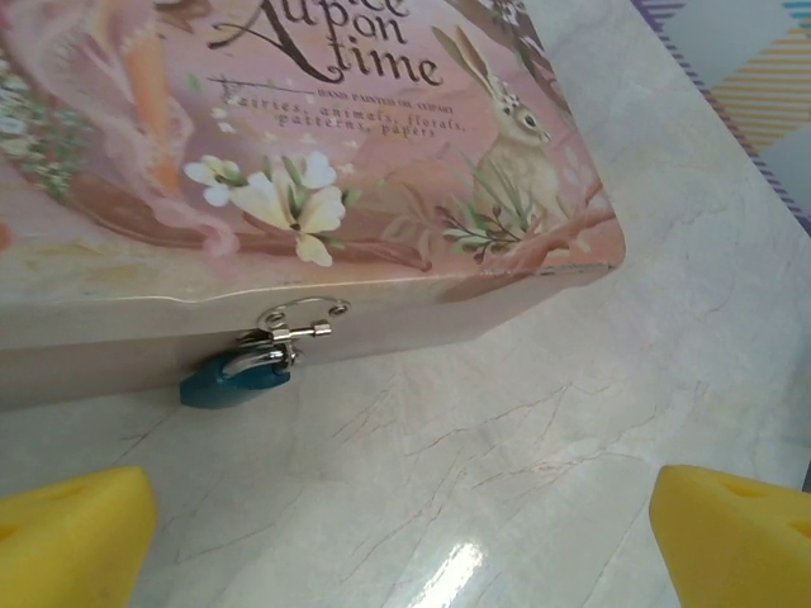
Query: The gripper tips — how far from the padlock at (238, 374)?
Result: That's about 2.5 inches.
